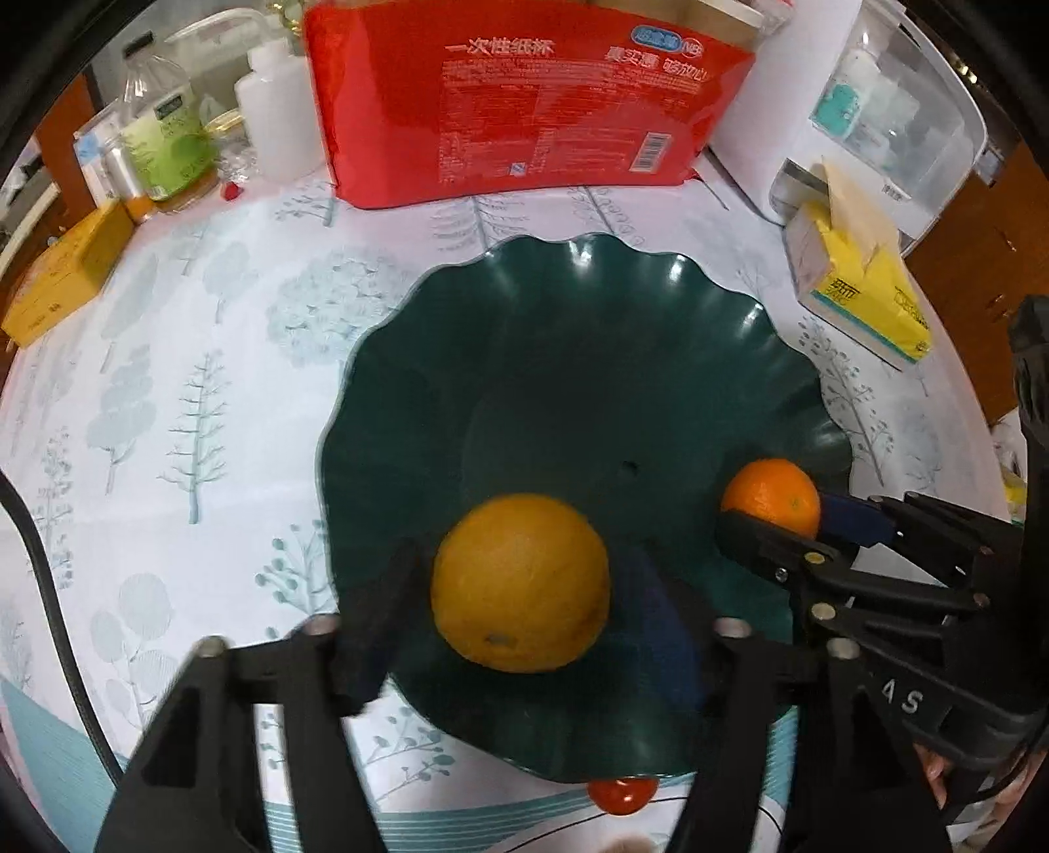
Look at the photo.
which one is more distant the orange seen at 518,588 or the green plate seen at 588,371 My answer is the green plate.
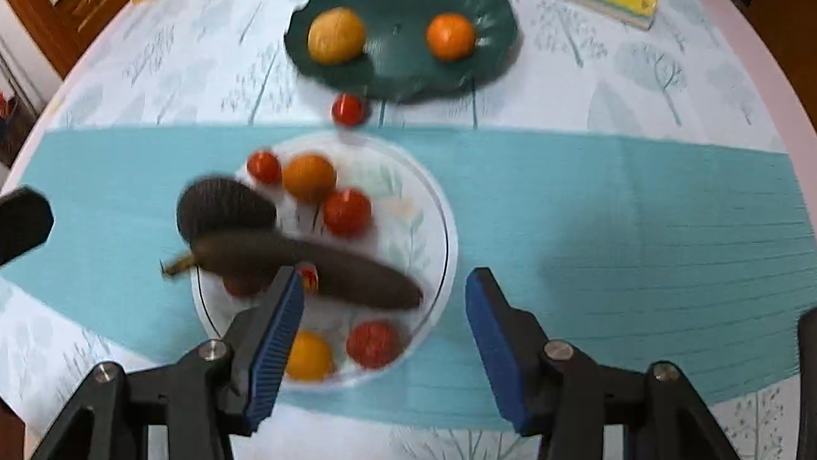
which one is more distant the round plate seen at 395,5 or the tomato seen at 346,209 My answer is the round plate.
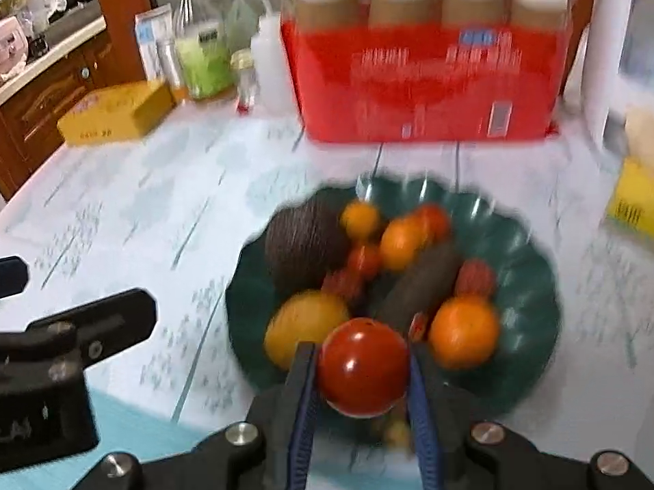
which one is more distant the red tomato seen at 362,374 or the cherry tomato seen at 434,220 My answer is the cherry tomato.
